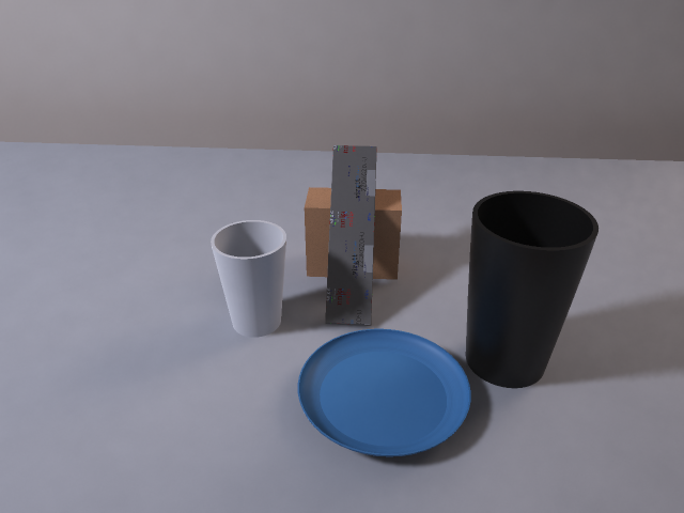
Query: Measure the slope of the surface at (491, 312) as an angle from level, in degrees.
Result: 85
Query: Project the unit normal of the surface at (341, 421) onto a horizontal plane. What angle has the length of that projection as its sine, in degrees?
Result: 0
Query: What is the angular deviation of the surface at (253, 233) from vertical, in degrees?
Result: 6
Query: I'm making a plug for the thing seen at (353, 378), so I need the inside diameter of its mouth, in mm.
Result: 141
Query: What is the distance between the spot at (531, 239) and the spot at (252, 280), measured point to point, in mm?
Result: 248
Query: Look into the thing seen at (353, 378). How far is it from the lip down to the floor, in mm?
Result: 12
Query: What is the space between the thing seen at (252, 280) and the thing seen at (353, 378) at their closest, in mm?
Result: 59
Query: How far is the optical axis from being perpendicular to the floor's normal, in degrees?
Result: 33
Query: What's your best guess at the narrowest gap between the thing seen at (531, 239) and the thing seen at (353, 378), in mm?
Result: 15
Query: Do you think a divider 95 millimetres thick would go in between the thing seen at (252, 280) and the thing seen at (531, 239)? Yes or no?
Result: yes
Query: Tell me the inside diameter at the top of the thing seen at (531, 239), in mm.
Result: 87
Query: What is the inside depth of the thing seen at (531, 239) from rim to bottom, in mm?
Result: 146
